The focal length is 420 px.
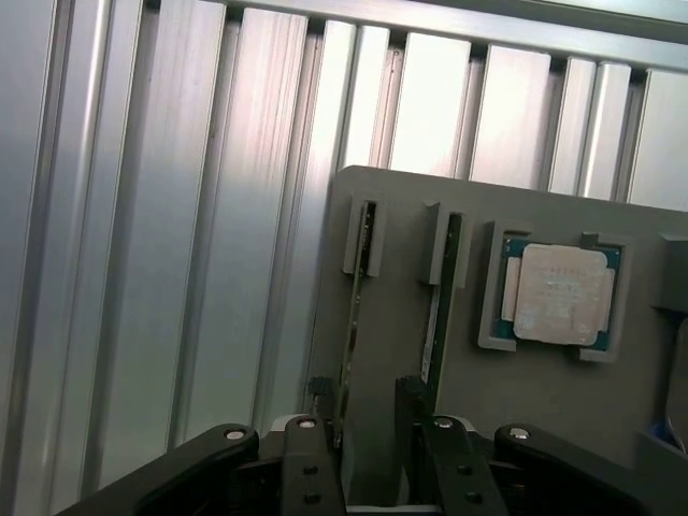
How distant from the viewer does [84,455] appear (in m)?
0.208

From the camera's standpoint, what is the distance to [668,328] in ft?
0.654

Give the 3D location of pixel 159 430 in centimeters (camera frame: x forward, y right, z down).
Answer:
(20.9, -9.1, 8.3)

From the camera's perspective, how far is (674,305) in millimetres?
190

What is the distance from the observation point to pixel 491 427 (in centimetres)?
19.9

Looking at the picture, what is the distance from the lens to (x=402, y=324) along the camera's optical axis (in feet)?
0.648

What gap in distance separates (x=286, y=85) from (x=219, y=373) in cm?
14.5

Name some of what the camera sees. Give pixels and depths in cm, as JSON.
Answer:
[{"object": "grey holder", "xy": [559, 387], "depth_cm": 19.9}, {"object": "ram", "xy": [353, 313], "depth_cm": 18.5}, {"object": "square silver processor chip", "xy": [561, 292], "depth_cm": 18.5}]

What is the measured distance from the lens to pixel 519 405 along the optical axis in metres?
0.199

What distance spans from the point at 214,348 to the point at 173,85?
0.427 ft

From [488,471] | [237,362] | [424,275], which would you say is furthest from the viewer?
[237,362]

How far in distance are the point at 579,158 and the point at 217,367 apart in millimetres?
206

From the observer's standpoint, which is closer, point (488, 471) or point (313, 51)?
point (488, 471)

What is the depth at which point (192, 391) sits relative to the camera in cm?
20.8

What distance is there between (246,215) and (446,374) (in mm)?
122

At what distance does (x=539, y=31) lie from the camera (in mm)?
205

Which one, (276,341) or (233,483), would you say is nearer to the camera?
(233,483)

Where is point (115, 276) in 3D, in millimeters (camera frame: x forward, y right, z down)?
(207, -112, 7)
